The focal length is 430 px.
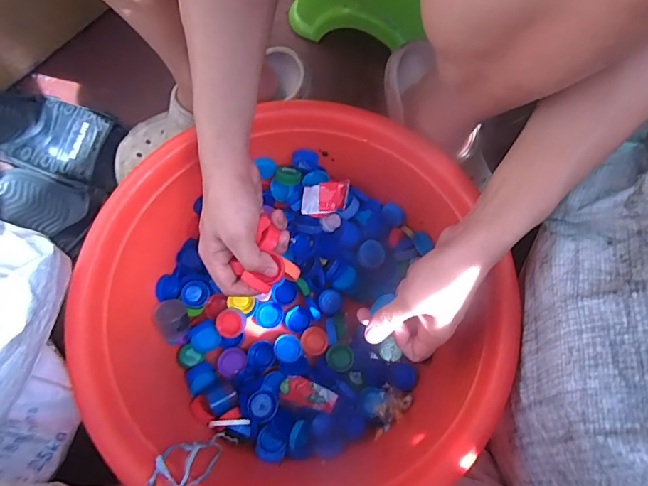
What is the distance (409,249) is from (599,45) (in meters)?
0.338

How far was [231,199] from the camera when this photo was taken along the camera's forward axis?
0.372 metres

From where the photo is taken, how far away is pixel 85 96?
613 millimetres

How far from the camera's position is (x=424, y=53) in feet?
1.569

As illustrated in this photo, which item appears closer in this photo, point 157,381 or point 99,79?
point 157,381

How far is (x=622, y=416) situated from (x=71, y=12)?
75.7 centimetres

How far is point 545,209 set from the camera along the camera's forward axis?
0.317 meters

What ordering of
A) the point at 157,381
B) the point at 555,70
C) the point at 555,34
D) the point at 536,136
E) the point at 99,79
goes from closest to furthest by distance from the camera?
the point at 555,34 < the point at 555,70 < the point at 536,136 < the point at 157,381 < the point at 99,79

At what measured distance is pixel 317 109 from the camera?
440mm

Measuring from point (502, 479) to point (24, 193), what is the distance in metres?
0.621

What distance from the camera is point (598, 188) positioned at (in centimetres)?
36.1

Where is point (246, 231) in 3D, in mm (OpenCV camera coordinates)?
(-65, -10, 372)

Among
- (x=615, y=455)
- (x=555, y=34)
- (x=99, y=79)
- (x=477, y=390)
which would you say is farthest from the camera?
(x=99, y=79)

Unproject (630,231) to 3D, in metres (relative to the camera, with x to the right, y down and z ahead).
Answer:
(0.247, -0.009, 0.334)

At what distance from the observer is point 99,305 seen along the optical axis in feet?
1.289

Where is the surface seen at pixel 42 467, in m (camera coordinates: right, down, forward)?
(-0.234, 0.188, 0.380)

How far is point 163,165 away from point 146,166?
0.050 ft

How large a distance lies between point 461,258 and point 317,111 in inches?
8.38

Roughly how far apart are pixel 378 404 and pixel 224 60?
370 millimetres

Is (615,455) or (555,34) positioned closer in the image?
(555,34)

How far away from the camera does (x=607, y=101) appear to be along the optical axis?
287 millimetres

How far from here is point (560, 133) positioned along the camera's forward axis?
308 millimetres

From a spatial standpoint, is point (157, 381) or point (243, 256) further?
point (157, 381)
